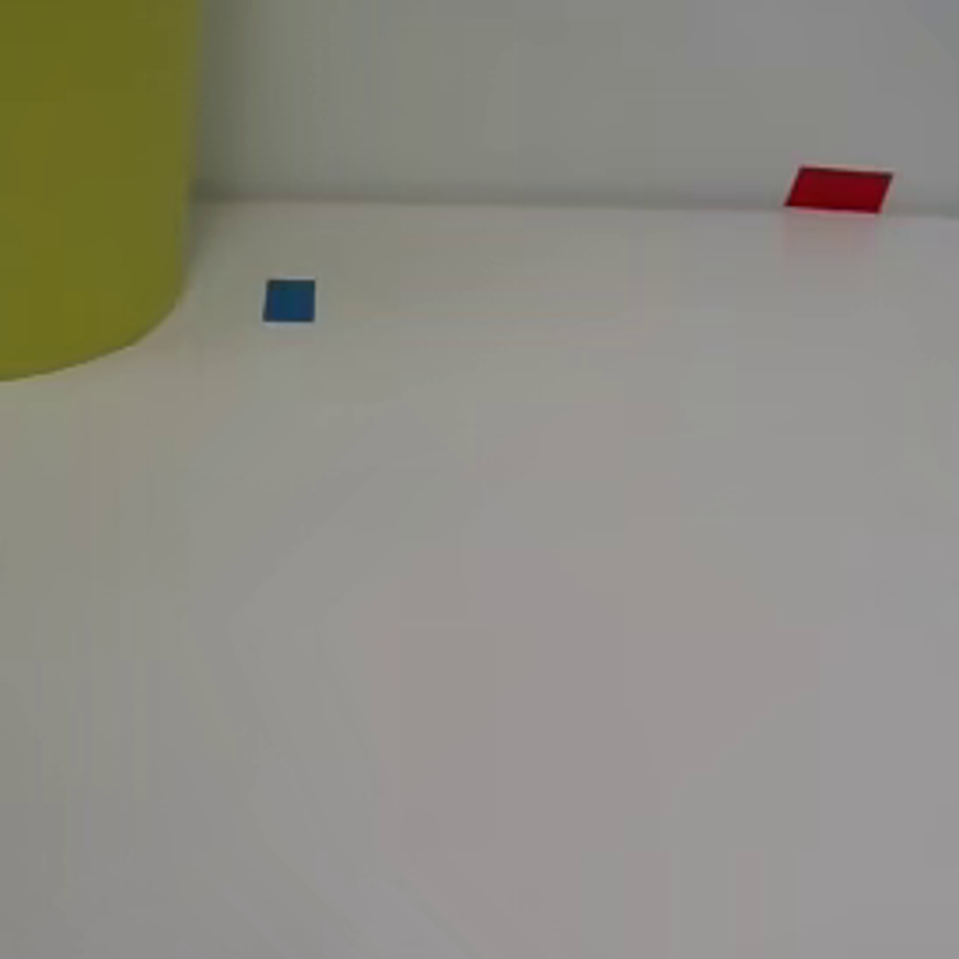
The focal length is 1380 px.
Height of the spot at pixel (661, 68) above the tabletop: 0.061 metres.
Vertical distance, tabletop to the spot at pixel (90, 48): 0.104 metres.
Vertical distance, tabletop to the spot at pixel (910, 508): 0.000 metres.
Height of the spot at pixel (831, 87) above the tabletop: 0.055 metres.
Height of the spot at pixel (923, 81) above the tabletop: 0.059 metres.
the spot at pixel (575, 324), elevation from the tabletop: 0.000 metres.
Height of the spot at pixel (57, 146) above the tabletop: 0.076 metres.
